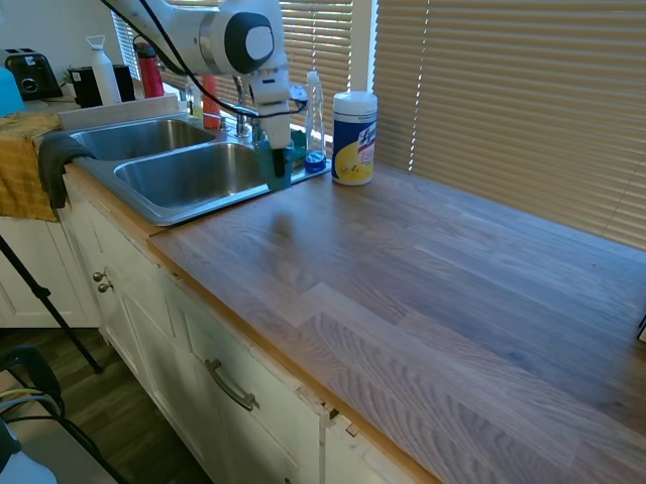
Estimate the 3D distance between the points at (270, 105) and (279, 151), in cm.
13.0
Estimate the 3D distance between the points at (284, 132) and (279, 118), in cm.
2.5
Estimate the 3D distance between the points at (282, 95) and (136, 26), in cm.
22.9
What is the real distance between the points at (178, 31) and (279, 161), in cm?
29.2
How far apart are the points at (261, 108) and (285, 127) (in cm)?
4.9
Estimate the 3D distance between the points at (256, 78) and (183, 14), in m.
0.142
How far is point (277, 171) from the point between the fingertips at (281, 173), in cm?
1.6
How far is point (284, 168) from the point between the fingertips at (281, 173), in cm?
1.9
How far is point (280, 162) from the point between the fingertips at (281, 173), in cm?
3.4
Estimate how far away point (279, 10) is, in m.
0.646
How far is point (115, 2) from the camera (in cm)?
51.2
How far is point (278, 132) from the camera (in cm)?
68.5
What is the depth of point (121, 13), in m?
0.541
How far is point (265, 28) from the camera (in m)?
0.604
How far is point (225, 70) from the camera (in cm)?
60.6
